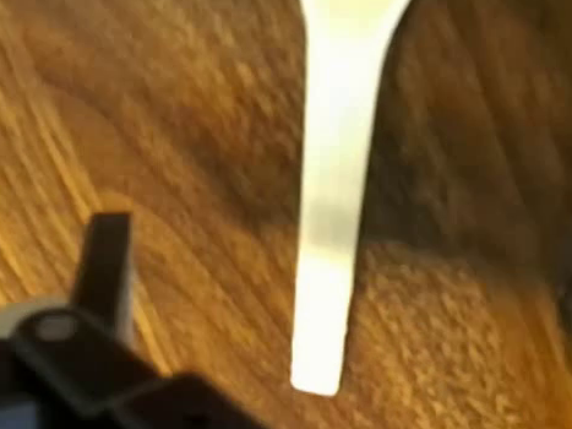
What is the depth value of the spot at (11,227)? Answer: 21.0 centimeters
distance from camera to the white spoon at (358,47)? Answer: 16.6 centimeters
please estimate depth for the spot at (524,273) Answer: 18.7 centimeters
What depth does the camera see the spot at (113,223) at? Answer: 15.2 centimeters
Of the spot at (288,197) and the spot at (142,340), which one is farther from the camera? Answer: the spot at (142,340)
